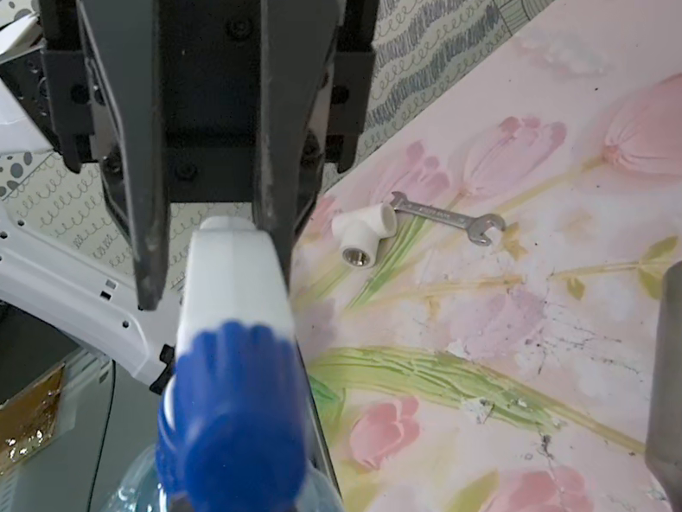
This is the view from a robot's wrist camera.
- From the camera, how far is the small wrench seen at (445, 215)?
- about 23.7 inches
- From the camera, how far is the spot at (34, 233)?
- about 17.1 inches
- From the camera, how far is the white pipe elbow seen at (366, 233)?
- about 24.4 inches
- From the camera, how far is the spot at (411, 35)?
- about 28.9 inches
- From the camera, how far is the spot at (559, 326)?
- about 18.6 inches
